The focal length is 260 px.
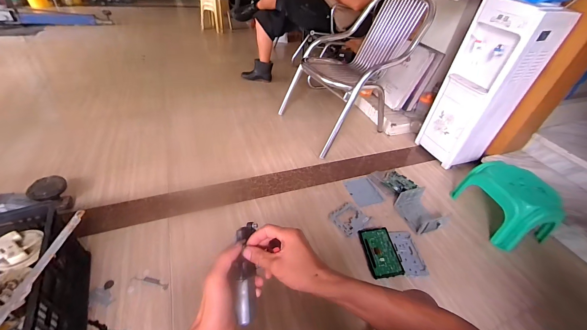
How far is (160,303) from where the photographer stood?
84.2 centimetres

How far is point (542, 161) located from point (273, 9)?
174.6 centimetres

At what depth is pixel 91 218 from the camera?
1052mm

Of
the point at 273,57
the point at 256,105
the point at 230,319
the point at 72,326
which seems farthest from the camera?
the point at 273,57

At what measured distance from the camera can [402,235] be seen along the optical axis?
109.6 centimetres

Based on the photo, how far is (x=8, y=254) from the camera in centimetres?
66.6

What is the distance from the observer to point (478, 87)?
1153 millimetres

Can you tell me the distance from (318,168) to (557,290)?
106.8 cm

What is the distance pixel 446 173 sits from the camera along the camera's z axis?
1408 mm

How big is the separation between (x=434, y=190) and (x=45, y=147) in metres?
2.064

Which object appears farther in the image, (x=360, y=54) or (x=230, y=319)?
(x=360, y=54)

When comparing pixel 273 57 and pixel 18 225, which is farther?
pixel 273 57

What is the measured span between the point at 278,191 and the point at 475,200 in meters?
0.891

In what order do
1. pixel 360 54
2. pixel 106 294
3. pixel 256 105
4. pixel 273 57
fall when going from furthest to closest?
pixel 273 57 → pixel 256 105 → pixel 360 54 → pixel 106 294

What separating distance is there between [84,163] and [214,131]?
0.656 metres

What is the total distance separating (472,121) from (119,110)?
6.613 ft

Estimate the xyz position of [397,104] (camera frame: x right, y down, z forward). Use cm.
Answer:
(64.7, -37.9, 164.0)

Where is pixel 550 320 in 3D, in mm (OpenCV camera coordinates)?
(926, 562, 950)

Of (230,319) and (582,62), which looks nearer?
(230,319)

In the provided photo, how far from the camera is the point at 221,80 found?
2.087 metres

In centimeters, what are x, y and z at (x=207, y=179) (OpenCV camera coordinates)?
(-41.6, 7.1, 127.8)

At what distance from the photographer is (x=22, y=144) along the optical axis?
1.440 m

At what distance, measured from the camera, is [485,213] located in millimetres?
1153
